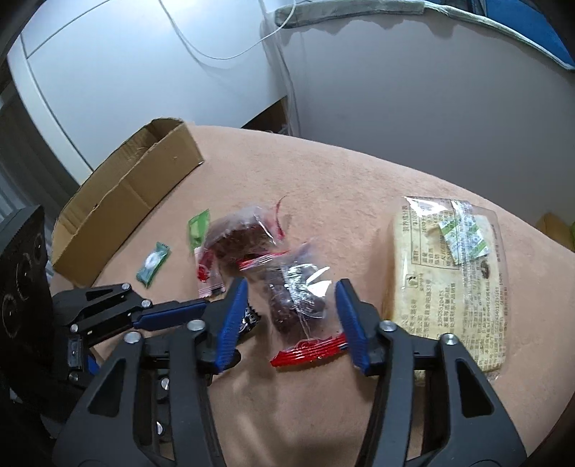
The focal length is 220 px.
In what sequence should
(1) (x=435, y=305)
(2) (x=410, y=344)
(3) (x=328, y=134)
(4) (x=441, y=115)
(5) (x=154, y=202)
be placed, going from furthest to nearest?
(3) (x=328, y=134)
(4) (x=441, y=115)
(5) (x=154, y=202)
(1) (x=435, y=305)
(2) (x=410, y=344)

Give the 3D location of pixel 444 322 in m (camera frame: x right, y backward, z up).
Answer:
(0.077, -0.082, -0.047)

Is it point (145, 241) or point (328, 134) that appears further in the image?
point (328, 134)

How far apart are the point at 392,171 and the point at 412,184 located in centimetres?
2.4

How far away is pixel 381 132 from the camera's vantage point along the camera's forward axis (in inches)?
23.01

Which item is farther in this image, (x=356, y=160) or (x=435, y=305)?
(x=356, y=160)

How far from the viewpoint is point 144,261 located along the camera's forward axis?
19.5cm

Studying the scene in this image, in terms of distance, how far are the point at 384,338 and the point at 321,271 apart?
0.064 metres

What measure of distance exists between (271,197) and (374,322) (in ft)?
0.488

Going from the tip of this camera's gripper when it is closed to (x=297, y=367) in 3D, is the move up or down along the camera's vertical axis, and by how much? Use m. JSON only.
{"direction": "down", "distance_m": 0.049}

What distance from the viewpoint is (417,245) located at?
110 millimetres

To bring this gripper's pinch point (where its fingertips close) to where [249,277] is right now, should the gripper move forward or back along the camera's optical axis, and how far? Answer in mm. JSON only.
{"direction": "forward", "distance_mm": 29}

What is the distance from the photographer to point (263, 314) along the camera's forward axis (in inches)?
5.56

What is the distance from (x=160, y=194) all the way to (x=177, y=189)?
0.023 metres

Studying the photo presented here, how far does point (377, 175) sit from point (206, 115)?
0.487 metres

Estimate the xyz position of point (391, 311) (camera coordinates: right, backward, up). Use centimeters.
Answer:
(5.2, -9.9, -4.3)

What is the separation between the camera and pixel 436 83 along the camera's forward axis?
359mm

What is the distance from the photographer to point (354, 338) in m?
0.077

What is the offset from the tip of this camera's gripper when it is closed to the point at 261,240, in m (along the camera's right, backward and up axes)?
(-0.019, -0.017, 0.028)

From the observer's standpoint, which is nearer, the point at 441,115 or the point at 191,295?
the point at 191,295

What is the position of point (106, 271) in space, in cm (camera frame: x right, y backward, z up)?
(-22.6, -20.0, -5.4)

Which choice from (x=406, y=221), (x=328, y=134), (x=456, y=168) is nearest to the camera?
(x=406, y=221)

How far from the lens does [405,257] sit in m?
0.110

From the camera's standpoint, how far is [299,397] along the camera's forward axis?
4.09 inches

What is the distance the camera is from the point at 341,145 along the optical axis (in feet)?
2.379

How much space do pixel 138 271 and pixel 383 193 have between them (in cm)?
25.1

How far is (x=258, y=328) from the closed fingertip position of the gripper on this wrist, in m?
0.039
